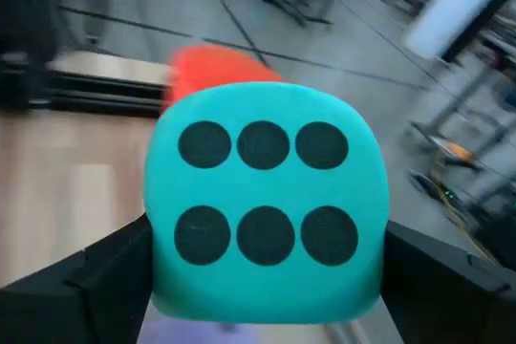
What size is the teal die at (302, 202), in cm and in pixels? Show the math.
True span ≈ 7.2 cm
Endpoints: (145, 202), (388, 202)
Span in the image = 388 - 145 = 243 px
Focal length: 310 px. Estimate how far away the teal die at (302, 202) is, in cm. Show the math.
Depth = focal length · true span / span in the image = 310 · 7.2 / 243 = 9.2 cm
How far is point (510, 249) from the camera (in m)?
2.189
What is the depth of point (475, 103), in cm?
330.2
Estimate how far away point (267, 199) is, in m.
0.092
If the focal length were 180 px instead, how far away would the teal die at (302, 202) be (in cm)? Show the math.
Depth = focal length · true span / span in the image = 180 · 7.2 / 243 = 5.3 cm
